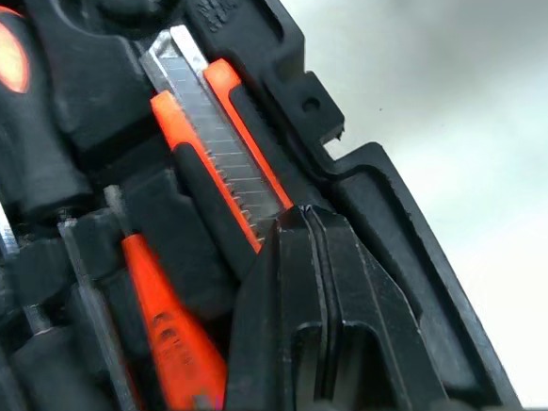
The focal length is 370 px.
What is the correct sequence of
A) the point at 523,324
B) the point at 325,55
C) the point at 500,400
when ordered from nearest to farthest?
1. the point at 500,400
2. the point at 523,324
3. the point at 325,55

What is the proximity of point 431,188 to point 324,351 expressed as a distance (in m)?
0.077

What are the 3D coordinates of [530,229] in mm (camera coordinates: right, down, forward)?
(78, 7, 113)

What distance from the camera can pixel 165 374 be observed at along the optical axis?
0.343 feet

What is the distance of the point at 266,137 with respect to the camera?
11.3cm

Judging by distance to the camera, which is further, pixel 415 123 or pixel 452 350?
pixel 415 123

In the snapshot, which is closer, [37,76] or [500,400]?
[500,400]

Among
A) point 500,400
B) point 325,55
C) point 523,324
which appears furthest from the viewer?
point 325,55

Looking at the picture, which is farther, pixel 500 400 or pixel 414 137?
pixel 414 137

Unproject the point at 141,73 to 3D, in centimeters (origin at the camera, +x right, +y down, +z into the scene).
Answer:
(-4.4, -4.4, 12.3)

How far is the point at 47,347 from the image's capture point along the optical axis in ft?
0.361

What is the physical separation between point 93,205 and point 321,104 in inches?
3.16

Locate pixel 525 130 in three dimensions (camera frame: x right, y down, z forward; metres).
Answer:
(0.080, -0.024, 0.117)

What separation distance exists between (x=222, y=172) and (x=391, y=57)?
71 millimetres

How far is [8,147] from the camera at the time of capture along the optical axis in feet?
0.391

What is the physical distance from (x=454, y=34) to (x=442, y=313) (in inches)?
3.69

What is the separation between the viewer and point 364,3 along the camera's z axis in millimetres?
133

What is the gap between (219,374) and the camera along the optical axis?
103 millimetres

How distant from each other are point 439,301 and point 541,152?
62 mm

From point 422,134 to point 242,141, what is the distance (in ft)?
0.194

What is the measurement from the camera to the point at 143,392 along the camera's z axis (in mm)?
109

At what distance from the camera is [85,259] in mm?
112

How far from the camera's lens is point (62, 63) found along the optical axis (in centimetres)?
12.4
